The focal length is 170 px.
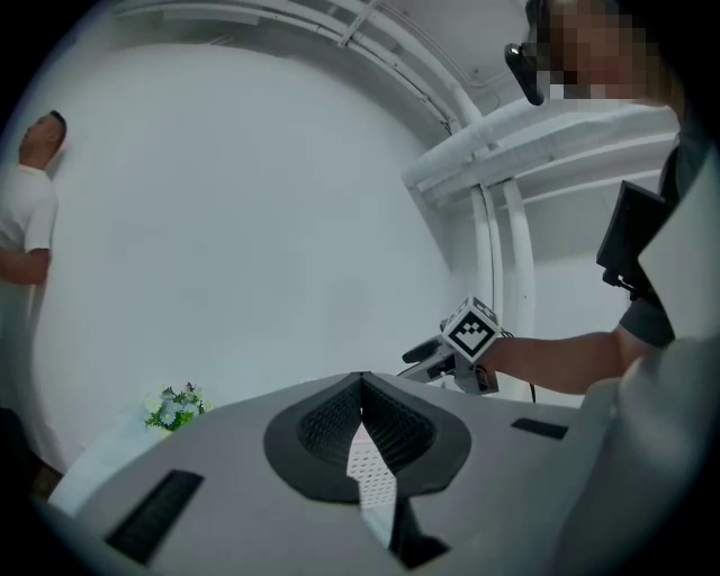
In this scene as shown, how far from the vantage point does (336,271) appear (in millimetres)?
598

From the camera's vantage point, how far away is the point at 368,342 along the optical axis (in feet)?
2.134

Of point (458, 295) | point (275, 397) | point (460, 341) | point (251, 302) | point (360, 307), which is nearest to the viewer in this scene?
point (275, 397)

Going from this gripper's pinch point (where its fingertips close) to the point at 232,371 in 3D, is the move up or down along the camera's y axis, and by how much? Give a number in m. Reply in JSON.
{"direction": "down", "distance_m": 0.177}

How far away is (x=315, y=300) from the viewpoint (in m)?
0.543

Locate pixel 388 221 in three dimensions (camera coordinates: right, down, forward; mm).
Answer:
(128, -328, 775)

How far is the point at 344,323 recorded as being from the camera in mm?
597

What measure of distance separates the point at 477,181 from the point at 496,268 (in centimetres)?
51.5

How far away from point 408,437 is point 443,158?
1080 millimetres

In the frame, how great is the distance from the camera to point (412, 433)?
0.197ft

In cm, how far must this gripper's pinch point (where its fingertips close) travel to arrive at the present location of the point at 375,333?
57.7

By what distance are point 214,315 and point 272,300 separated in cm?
17.1

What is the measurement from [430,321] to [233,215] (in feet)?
3.241

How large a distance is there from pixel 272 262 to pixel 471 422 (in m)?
0.545

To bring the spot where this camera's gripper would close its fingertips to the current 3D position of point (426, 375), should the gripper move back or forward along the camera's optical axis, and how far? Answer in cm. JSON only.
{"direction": "forward", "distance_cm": 15.4}

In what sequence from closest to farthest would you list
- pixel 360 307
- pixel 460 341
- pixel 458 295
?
pixel 460 341 → pixel 360 307 → pixel 458 295

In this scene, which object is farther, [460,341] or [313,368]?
[313,368]

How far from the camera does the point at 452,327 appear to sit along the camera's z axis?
0.237 m

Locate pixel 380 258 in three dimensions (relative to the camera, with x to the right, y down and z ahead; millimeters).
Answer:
(82, -135, 723)

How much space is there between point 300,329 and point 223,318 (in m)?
0.228

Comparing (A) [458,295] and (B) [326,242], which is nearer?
(B) [326,242]

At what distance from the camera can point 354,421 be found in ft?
0.305

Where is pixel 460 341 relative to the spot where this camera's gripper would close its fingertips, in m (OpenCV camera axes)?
(0.142, 0.026, 0.122)

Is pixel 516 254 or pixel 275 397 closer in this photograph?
pixel 275 397

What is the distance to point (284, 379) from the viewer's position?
45.8 cm

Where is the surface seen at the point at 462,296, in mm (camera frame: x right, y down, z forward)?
(665, 46, 1022)

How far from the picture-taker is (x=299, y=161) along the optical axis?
54.6 cm
